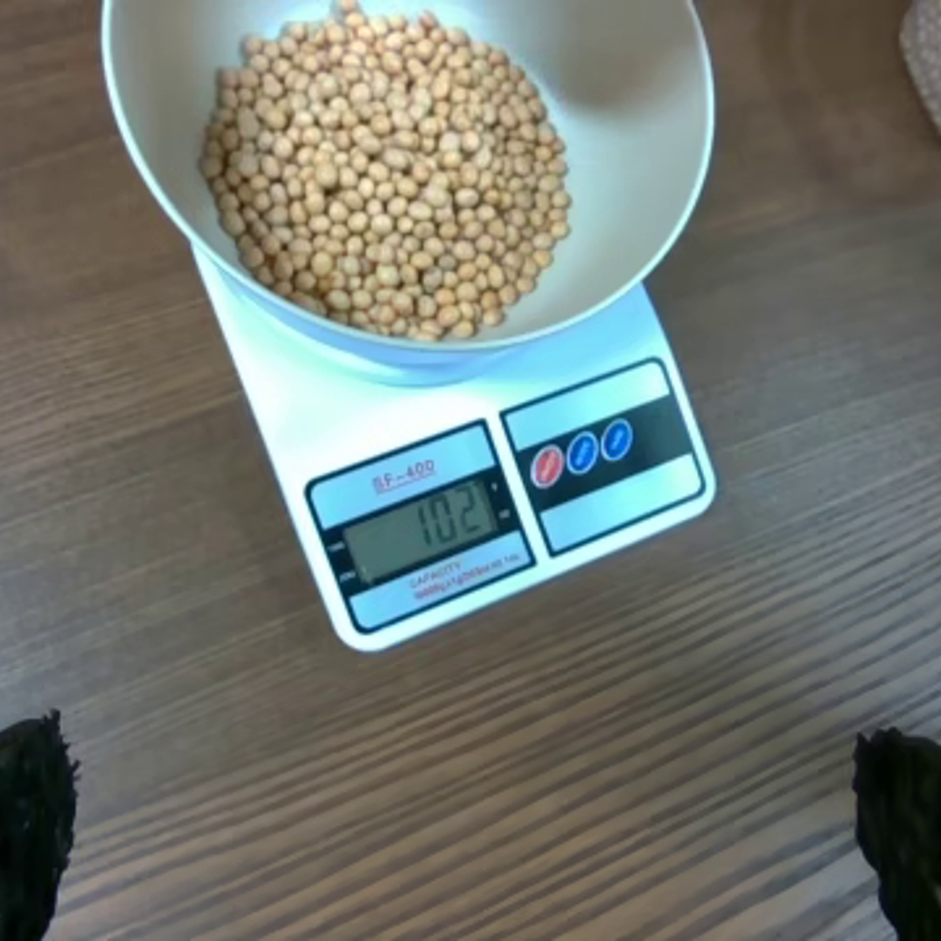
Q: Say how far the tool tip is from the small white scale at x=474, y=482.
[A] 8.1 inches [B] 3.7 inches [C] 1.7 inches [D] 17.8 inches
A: A
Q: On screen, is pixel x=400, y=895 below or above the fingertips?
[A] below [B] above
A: A
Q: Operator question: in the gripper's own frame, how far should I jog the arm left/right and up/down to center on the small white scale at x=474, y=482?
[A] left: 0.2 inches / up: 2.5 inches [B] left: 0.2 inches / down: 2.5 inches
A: B
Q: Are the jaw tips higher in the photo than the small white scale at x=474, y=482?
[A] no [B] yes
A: A
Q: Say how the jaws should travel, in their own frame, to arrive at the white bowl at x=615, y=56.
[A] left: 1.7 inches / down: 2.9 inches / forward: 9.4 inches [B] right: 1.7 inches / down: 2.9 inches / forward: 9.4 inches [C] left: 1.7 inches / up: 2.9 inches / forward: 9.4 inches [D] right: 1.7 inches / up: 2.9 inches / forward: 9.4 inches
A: D
